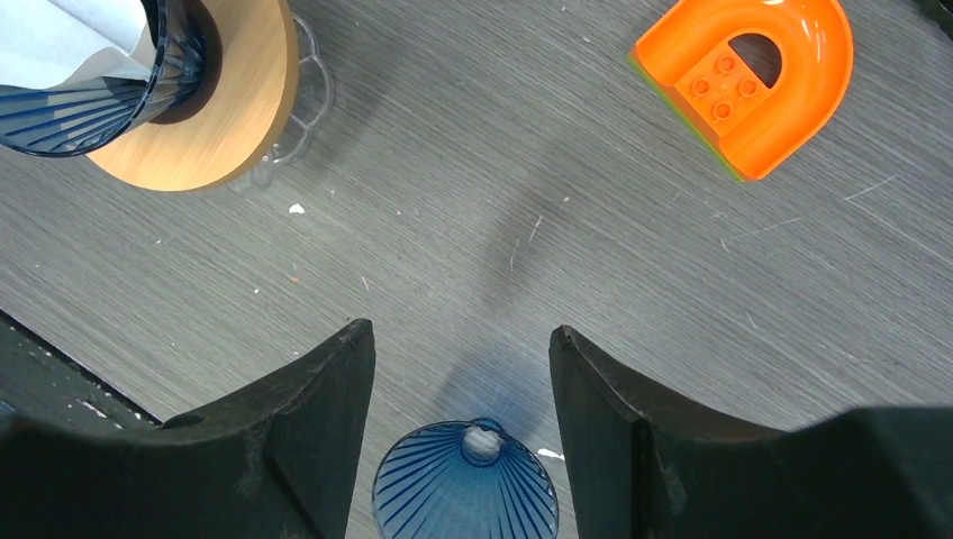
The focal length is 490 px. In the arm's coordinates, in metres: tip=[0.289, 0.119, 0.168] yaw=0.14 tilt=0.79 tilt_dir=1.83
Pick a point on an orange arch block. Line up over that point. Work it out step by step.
Orange arch block: at (755, 120)
Spot straight below the gripper: (495, 280)
Gap right in the image ≈ 0.135 m
Gap up in the image ≈ 0.087 m
Image right, in the arm's axes = (cos(yaw), sin(yaw)) = (cos(0.14), sin(0.14)) = (0.990, 0.140)
Image up, in the arm's axes = (-sin(yaw), cos(yaw)) = (-0.140, 0.990)
Move = gap right × image right + gap up × image up = 0.135 × (0.990, 0.140) + 0.087 × (-0.140, 0.990) = (0.121, 0.105) m
Goal = tip + move = (0.289, 0.119) + (0.121, 0.105) = (0.410, 0.224) m
Length of the move = √(0.121² + 0.105²) = 0.160 m
Lined up before the move (within 0.02 m)? 0.160 ≥ 0.02, so no
